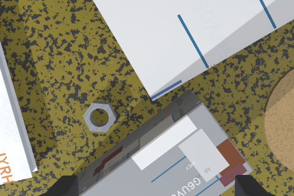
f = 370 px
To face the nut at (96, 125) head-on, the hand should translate 4.1cm to the left and 1.3cm up.
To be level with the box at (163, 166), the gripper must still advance 3.1cm.
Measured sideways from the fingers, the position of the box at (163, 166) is 0.4cm to the right.
